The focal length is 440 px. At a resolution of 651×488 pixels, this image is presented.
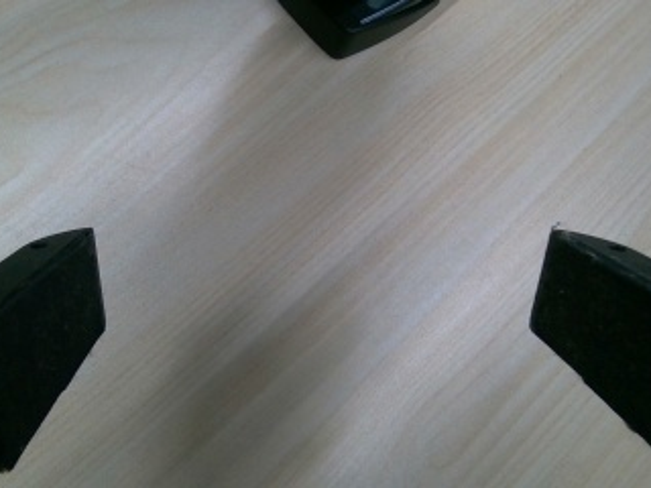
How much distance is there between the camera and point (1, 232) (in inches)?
5.07

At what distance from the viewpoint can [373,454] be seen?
141 mm

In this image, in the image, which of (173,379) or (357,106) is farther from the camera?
(357,106)

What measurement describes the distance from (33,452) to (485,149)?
180mm

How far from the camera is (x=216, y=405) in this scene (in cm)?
13.3

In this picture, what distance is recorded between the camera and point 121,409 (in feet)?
0.416

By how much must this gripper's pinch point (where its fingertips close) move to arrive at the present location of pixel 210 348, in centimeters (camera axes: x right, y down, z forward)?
(-3.6, 3.1, 2.4)

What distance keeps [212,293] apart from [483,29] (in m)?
0.148

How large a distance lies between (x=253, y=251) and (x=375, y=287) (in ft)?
0.141

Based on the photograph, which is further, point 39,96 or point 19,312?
point 39,96

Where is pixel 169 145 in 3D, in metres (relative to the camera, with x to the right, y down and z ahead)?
(-0.053, -0.034, 0.146)

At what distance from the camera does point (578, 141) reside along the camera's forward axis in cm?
18.1

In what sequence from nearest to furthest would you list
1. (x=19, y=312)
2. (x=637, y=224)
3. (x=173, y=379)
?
(x=19, y=312) → (x=173, y=379) → (x=637, y=224)

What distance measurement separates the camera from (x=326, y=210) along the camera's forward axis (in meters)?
0.153

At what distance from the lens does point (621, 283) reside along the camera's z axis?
0.077 m

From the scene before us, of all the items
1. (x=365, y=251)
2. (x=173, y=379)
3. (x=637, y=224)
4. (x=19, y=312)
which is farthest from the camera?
(x=637, y=224)

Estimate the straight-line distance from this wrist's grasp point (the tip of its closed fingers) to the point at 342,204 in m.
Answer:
0.046

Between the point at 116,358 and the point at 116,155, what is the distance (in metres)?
0.066

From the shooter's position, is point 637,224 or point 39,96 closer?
point 39,96

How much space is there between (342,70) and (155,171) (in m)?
0.078

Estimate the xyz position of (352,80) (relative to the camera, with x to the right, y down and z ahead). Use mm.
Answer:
(10, -61, 165)

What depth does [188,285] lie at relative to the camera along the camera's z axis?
13.8 cm

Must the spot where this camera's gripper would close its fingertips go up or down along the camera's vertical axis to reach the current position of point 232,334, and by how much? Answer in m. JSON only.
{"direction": "down", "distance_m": 0.027}

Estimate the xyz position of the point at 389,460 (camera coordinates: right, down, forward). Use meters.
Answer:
(0.020, 0.069, 0.141)

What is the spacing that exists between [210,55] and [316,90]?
40 mm

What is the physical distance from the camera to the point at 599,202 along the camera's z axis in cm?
17.7

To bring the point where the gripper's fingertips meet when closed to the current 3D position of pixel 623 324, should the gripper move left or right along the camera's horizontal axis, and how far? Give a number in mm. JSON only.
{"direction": "right", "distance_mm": 49}
